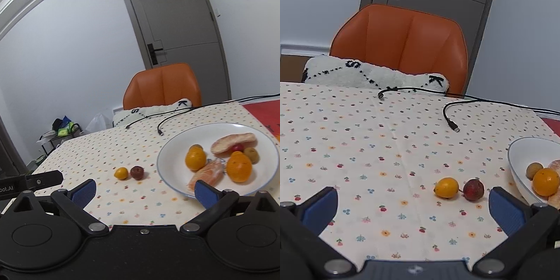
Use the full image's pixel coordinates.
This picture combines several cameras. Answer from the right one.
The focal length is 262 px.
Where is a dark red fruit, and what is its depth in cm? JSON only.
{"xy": [473, 190], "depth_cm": 29.3}
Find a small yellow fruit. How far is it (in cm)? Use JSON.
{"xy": [446, 188], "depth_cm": 28.9}
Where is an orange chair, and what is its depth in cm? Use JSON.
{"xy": [403, 48], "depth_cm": 92.0}
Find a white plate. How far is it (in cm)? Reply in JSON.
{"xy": [522, 149], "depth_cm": 38.1}
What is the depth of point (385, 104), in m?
0.489
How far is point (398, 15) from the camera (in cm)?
90.2
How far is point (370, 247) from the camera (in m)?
0.215
